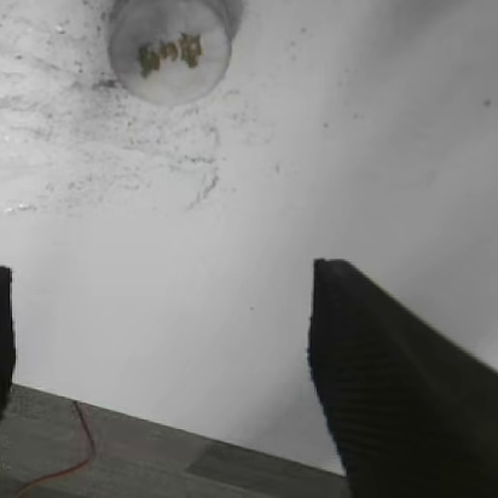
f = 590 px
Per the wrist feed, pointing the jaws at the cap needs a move up.
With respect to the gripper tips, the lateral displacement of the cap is 0.2 cm to the right.
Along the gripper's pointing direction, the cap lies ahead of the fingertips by 3.6 cm.
